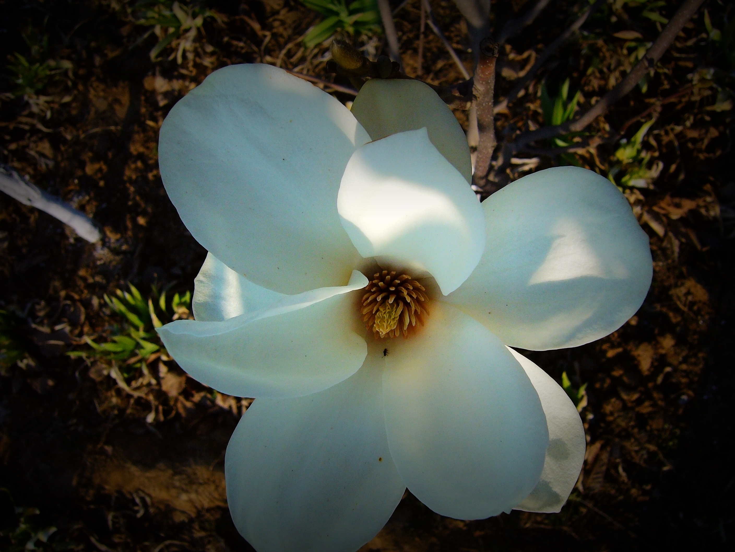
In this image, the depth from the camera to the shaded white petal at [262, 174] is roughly 16.0 cm.
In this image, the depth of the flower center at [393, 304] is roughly 18.8 cm.
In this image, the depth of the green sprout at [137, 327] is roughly 32.2 cm.
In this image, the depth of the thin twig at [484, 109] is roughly 18.2 cm.
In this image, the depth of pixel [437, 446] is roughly 16.8 cm.
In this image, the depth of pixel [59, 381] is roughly 34.5 cm.
